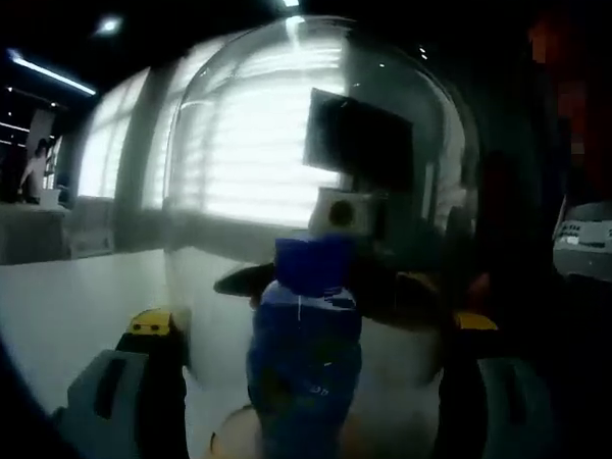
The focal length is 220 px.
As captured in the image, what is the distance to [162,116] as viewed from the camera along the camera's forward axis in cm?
157.5

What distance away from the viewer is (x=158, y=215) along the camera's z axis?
5.116 feet

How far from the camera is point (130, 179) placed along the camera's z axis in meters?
1.628

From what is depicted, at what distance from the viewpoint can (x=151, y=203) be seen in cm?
157.5

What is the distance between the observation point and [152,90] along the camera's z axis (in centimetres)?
162.6

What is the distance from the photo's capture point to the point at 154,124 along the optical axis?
5.222ft

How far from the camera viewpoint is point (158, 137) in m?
1.574

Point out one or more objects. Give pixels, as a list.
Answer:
- cover [318, 189]

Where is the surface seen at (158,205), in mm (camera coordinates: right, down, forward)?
(-1293, -196, 1560)

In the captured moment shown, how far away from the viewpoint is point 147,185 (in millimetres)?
1585
